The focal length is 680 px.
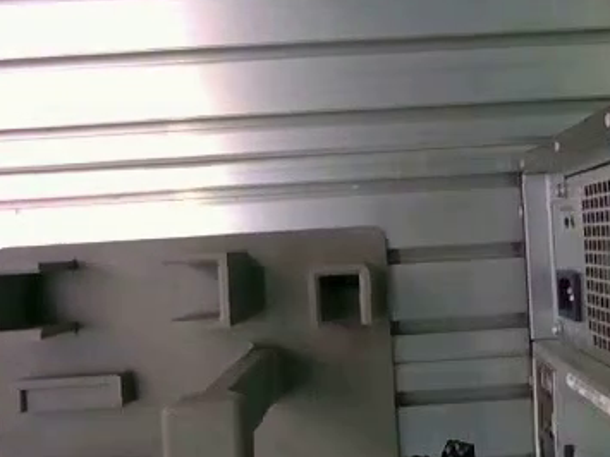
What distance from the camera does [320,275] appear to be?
0.337 meters

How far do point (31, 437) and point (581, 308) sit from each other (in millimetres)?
299

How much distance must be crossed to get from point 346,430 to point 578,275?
151mm

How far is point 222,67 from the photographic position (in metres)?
0.389

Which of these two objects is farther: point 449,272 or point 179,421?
point 449,272

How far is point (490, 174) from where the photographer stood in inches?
14.65

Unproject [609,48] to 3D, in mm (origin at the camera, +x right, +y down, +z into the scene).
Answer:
(172, -102, 366)

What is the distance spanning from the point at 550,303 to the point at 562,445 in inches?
3.15

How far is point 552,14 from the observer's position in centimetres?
36.9

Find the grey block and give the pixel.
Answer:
(186, 382)

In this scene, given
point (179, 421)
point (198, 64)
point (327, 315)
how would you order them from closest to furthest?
point (179, 421)
point (327, 315)
point (198, 64)

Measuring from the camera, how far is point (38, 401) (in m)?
0.380

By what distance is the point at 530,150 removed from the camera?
370 millimetres

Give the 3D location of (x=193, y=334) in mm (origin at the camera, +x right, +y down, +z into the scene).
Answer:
(-60, 57, 380)

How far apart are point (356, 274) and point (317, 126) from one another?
9.3 cm

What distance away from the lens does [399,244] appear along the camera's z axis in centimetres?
37.7

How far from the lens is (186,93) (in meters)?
0.391

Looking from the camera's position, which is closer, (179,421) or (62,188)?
(179,421)
